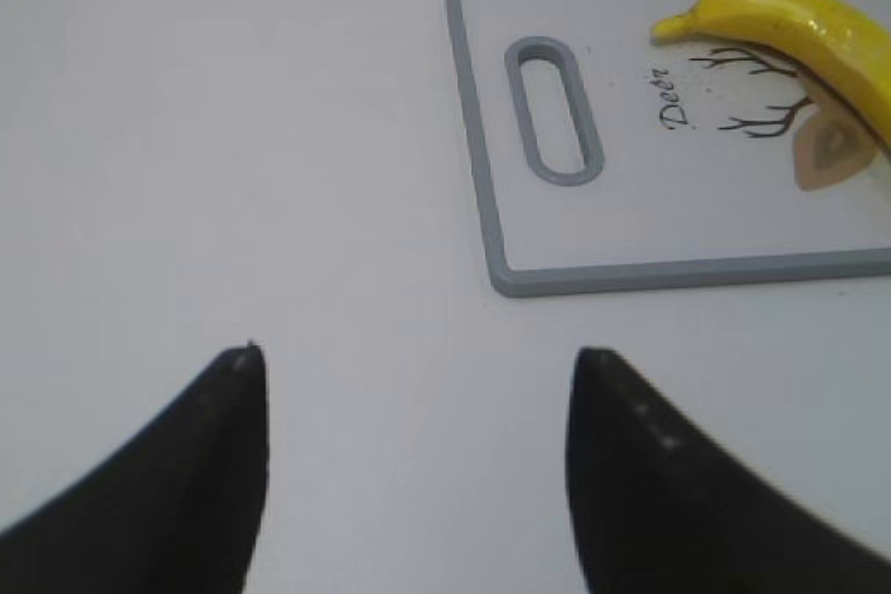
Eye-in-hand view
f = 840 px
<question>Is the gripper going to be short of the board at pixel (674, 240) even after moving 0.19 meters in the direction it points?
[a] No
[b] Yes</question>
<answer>b</answer>
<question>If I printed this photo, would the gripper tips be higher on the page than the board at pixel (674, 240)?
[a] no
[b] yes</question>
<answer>a</answer>
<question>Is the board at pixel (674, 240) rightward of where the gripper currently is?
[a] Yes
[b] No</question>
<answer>a</answer>
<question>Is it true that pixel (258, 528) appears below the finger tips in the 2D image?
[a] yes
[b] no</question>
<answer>a</answer>
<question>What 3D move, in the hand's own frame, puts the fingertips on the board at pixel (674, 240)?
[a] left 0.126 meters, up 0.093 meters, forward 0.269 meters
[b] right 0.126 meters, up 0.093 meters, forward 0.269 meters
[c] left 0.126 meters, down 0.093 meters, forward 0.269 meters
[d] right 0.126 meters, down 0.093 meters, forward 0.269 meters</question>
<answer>d</answer>
